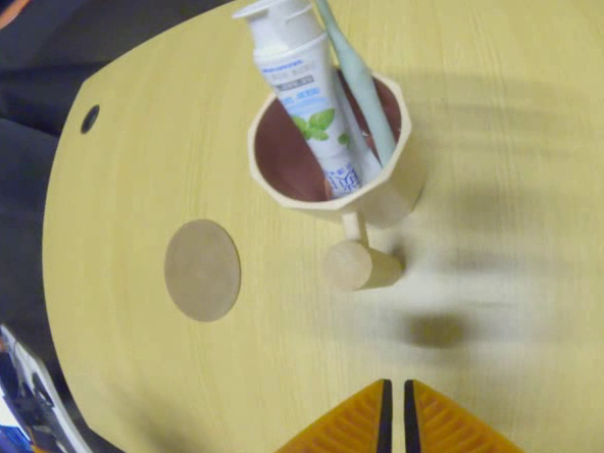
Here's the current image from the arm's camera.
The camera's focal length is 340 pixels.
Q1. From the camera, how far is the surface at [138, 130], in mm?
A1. 362 mm

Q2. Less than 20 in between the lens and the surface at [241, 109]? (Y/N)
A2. Y

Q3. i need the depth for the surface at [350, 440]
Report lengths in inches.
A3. 3.3 in

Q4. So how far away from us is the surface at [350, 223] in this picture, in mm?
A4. 138 mm

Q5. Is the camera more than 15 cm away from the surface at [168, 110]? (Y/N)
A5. Y

